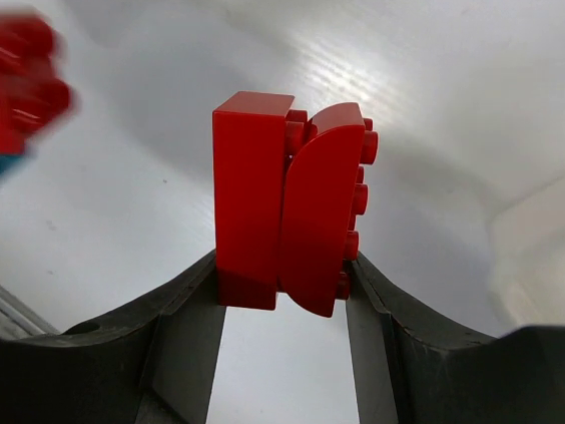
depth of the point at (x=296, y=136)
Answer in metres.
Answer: The distance between the lens and the point at (x=296, y=136) is 0.104 m.
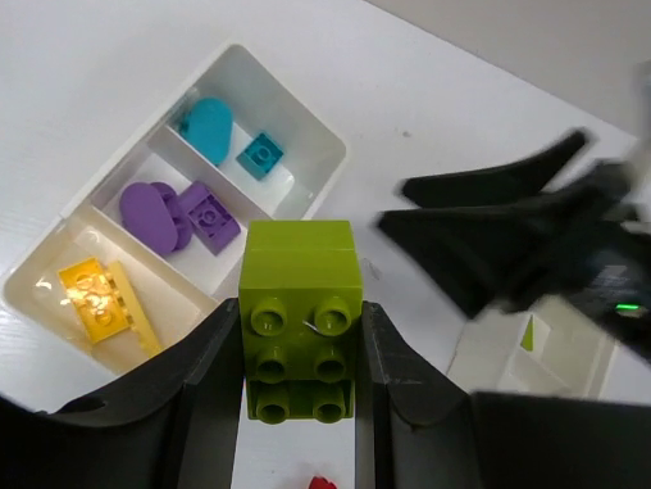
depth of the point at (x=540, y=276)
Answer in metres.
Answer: The distance between the lens and the point at (x=540, y=276) is 0.270 m.
